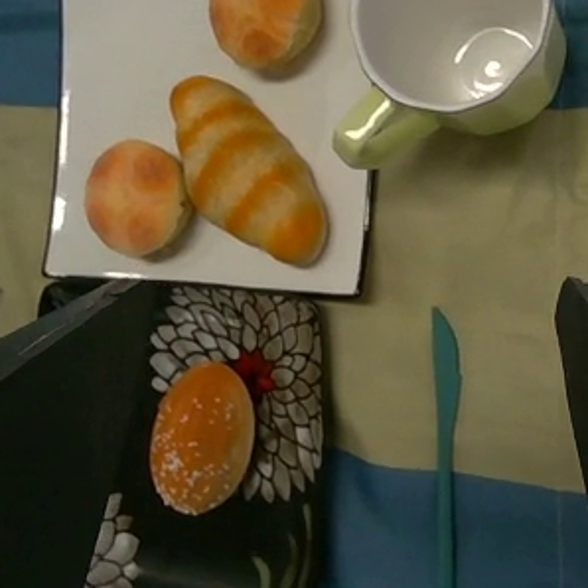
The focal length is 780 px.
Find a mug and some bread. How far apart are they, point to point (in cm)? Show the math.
Mug: at (454, 24), depth: about 38.6 cm
Bread: at (202, 435), depth: about 40.9 cm
Offset in the image plane: about 24.9 cm
Depth offset = 40.9 - 38.6 = 2.3 cm
Distance = sqrt(offset in the image plane^2 + depth offset^2) = sqrt(24.9^2 + 2.3^2) = 25.0 cm
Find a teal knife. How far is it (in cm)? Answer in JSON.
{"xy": [444, 460], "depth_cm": 41.0}
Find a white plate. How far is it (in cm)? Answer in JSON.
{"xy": [131, 24], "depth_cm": 47.4}
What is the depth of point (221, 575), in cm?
44.0
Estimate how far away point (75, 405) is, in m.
0.113
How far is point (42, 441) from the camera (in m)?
0.101
